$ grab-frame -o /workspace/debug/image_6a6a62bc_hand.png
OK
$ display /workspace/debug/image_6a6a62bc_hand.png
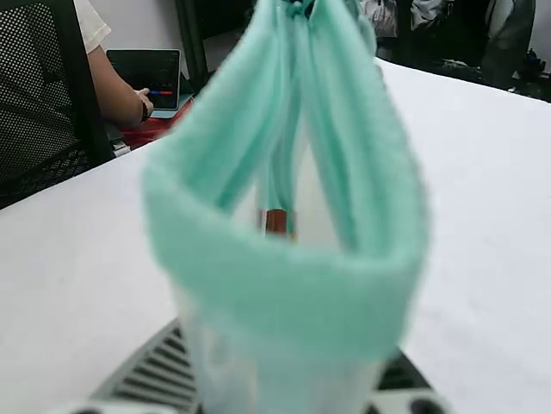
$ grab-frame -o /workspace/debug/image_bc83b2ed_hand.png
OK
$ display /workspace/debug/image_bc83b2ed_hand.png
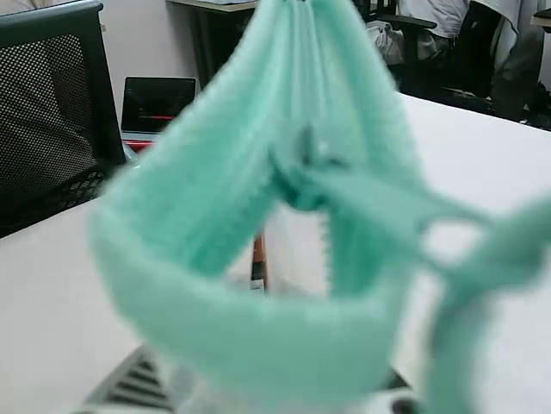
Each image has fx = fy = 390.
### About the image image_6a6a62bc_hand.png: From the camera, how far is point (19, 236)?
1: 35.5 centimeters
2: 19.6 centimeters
1

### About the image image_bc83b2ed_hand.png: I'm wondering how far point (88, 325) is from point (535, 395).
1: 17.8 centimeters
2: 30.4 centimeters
2

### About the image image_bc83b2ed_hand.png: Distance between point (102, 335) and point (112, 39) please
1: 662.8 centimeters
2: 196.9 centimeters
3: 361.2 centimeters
2

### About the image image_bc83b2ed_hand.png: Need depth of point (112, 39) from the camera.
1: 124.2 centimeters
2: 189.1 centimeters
2

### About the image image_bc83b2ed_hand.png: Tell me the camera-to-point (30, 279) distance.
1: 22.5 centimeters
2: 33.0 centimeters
2

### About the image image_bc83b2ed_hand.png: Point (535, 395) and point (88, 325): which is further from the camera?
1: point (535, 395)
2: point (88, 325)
2

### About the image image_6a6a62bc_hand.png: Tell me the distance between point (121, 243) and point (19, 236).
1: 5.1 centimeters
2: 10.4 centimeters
2

